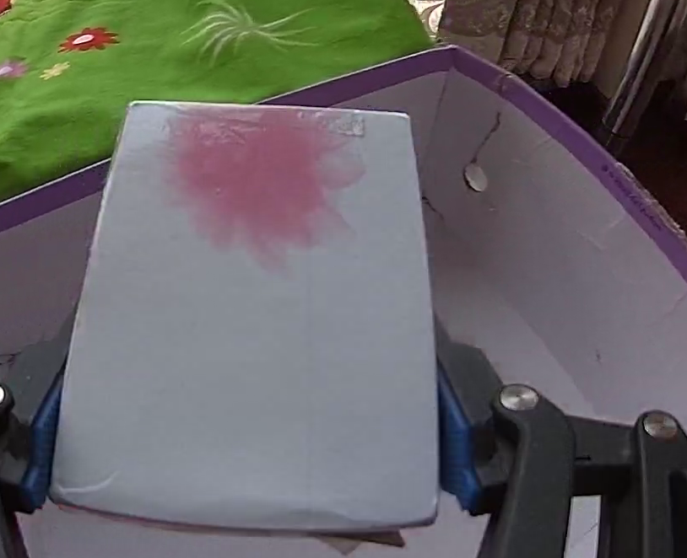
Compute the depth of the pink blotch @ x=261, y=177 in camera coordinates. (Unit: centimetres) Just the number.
10.1

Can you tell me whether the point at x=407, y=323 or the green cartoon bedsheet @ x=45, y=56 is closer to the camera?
point at x=407, y=323

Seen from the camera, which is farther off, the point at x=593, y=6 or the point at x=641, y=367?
point at x=593, y=6

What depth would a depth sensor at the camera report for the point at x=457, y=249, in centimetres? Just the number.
31.6

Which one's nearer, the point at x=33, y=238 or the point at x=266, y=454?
point at x=266, y=454

